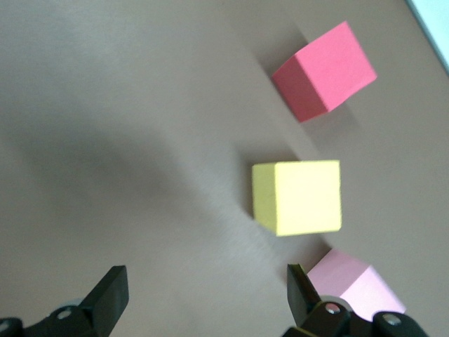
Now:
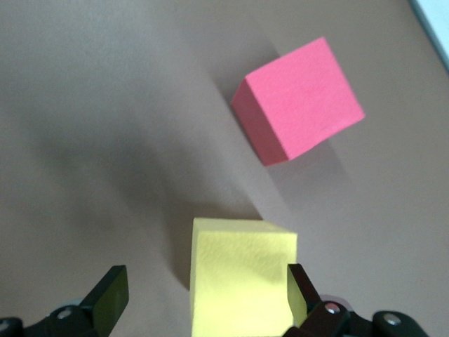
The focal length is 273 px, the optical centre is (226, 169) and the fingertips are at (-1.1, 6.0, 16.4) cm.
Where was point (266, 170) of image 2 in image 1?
[300, 126]
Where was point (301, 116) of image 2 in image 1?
[334, 79]
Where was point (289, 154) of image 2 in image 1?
[328, 107]
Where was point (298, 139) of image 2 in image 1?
[334, 96]
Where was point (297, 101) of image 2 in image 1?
[331, 69]
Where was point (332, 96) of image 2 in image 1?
[354, 64]
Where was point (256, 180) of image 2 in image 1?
[294, 133]
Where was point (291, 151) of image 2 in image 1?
[330, 105]
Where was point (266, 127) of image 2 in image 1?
[310, 89]
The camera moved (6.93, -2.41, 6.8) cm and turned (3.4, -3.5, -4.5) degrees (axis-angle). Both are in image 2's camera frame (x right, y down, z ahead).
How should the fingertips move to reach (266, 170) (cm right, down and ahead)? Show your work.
Match in image 1: (300, 126)
Lens distortion: small
Corrected for the turn = (300, 126) rotated by (-3.4, 3.5, 4.5) degrees = (320, 148)
Shift in x = 320 - 266 = 54 px
Pixels from centre = 320 - 226 = 94 px
Depth = (focal length * move right - pixels from centre * move ahead) / shift = (273 * 6.93 - 94 * 6.8) / 54 = (1891.89 - 639.2) / 54 = 1252.69 / 54 = 23.2 cm
Right of the camera = (x - centre x) * depth / focal length = (266 - 226) * 23.2 / 273 = 3.4 cm
Down from the camera = (y - centre y) * depth / focal length = (170 - 169) * 23.2 / 273 = 0.1 cm
From the fingertips = (right, down, depth) - fingertips = (3.4, 0.1, 23.2) - (-1.1, 6.0, 16.4) = (4.5, -5.9, 6.8) cm
Between the fingers? no
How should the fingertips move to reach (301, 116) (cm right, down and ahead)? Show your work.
Match in image 1: (334, 79)
Lens distortion: small
Corrected for the turn = (334, 79) rotated by (-3.4, 3.5, 4.5) degrees = (358, 104)
Shift in x = 358 - 301 = 57 px
Pixels from centre = 358 - 226 = 132 px
Depth = (focal length * move right - pixels from centre * move ahead) / shift = (273 * 6.93 - 132 * 6.8) / 57 = (1891.89 - 897.6) / 57 = 994.29 / 57 = 17.4 cm
Right of the camera = (x - centre x) * depth / focal length = (301 - 226) * 17.4 / 273 = 4.8 cm
Down from the camera = (y - centre y) * depth / focal length = (116 - 169) * 17.4 / 273 = -3.4 cm
From the fingertips = (right, down, depth) - fingertips = (4.8, -3.4, 17.4) - (-1.1, 6.0, 16.4) = (5.9, -9.4, 1.0) cm
Between the fingers? no
